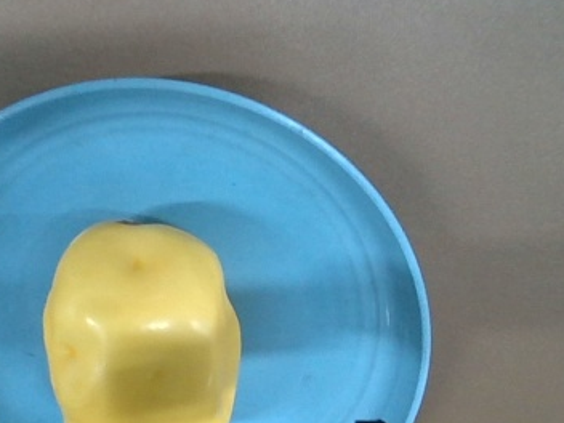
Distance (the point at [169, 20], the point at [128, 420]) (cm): 13.5
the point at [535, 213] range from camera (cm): 23.8
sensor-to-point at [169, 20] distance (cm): 21.0
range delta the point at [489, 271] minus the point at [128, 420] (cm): 4.6
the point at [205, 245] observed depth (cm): 22.5
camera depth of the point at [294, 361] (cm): 24.7
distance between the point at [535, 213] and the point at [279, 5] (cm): 12.0
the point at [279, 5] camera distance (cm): 21.0
